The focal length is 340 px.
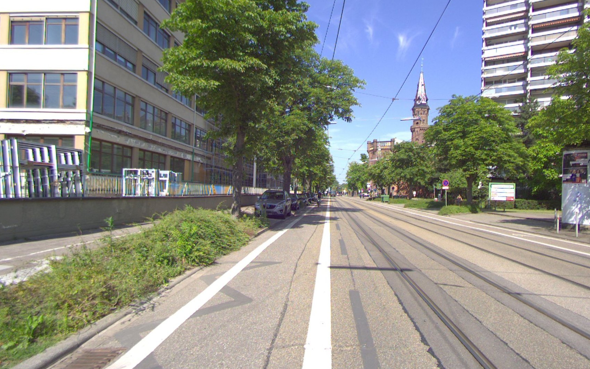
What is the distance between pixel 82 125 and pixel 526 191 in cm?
4556

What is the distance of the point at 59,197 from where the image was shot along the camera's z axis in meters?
9.68

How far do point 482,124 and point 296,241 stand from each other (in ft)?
82.3

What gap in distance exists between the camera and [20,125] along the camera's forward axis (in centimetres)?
2362

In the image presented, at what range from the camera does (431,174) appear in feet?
190

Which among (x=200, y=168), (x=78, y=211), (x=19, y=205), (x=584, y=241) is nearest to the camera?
(x=19, y=205)

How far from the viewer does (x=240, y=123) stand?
13.1 m

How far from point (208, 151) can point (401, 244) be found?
4088cm

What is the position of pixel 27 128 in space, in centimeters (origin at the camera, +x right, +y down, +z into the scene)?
(-1830, -366, 2375)

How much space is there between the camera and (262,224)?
1389 centimetres

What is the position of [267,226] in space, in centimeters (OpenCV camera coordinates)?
(-108, 160, 1349)

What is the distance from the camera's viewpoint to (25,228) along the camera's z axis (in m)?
8.64

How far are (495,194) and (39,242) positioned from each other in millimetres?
42836

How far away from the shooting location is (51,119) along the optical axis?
77.0 ft

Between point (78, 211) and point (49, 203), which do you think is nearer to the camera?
point (49, 203)

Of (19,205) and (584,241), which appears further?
(584,241)

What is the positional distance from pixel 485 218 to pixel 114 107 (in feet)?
107

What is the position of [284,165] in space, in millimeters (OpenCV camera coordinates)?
(-803, -1436, 26310)

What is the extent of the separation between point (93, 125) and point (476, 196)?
39.6 metres

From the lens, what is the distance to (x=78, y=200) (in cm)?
1037

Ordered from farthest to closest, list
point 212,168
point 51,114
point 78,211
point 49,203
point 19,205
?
1. point 212,168
2. point 51,114
3. point 78,211
4. point 49,203
5. point 19,205

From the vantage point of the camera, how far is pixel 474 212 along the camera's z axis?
26857mm

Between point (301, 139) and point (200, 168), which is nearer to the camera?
point (301, 139)
